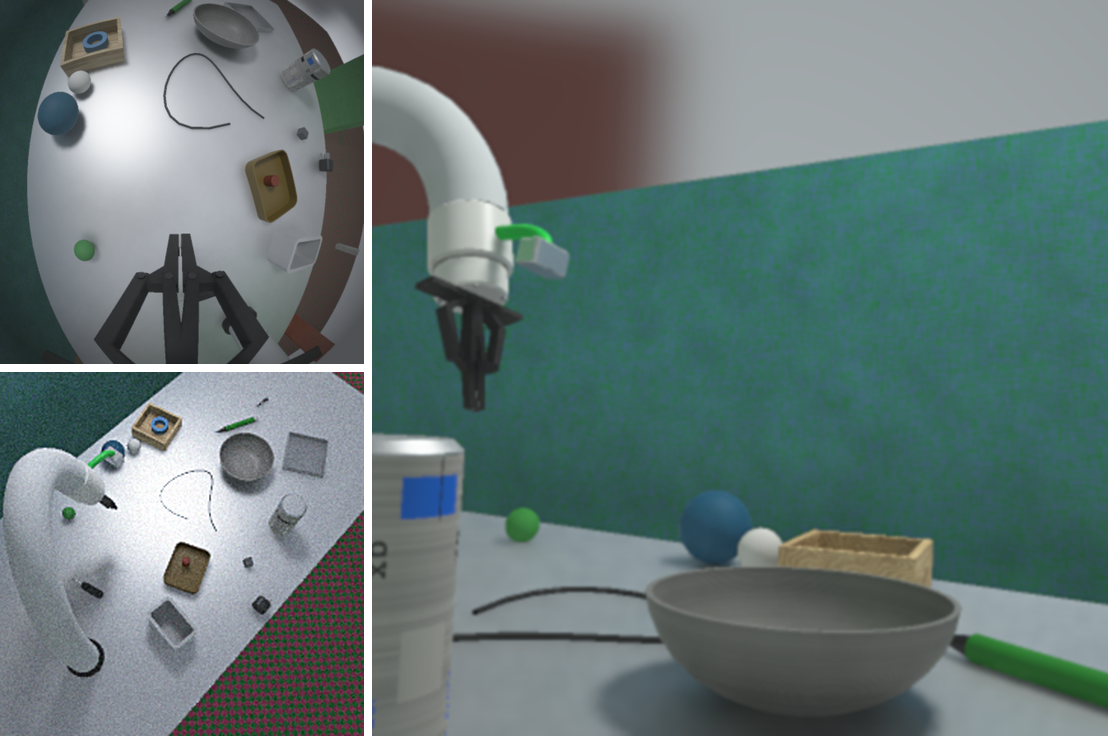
Q1. Is pixel (272, 221) in front of the ball at (84, 250), as seen from the camera? (Y/N)
A1. N

Q2. How far does the camera sit from the tray at (271, 196)?
A2. 290 millimetres

Q3. depth of the cylinder at (271, 181)
A3. 261 millimetres

Q4. Tell me how far into the scene pixel (222, 240) sits, measured from the camera.
A4. 272 millimetres

Q5. Does pixel (73, 39) or pixel (279, 313) sit farther from the camera?
A5. pixel (279, 313)

Q6. Quick one: depth of pixel (239, 277)?
A6. 283 millimetres

Q7. Compute the norm of the vector from the ball at (84, 250) to the tray at (271, 196).
A7. 338 millimetres

Q8. Depth of pixel (151, 65) from the viewer?
A8. 241 millimetres

